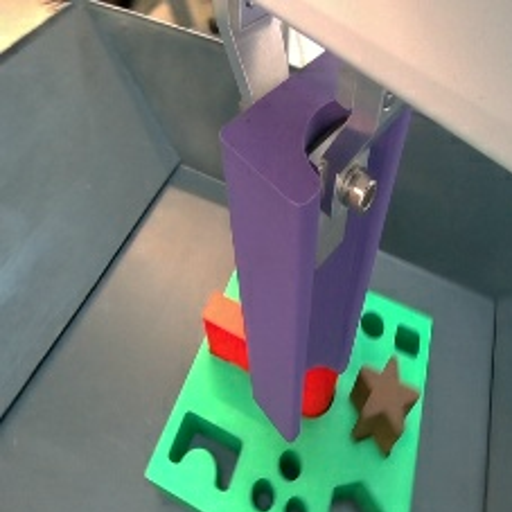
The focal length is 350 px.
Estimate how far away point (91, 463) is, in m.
0.367
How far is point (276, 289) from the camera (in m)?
0.139
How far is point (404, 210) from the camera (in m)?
0.463
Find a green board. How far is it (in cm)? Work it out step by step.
Position in the image: (280, 497)
Endpoints: (172, 414), (418, 444)
Apparent span = √((418 − 172)² + (444 − 414)²) = 248 px
Actual span ≈ 23.9 cm
Distance from the camera = focal length × actual span / apparent span = 350 × 23.9 / 248 = 33.7 cm
